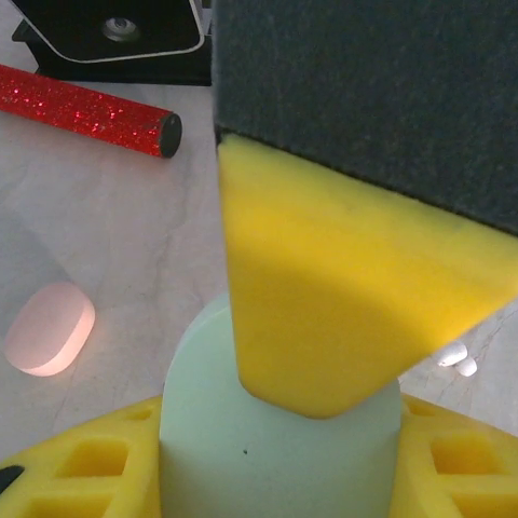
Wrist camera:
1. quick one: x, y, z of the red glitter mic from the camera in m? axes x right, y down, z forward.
-0.173, -0.130, 0.348
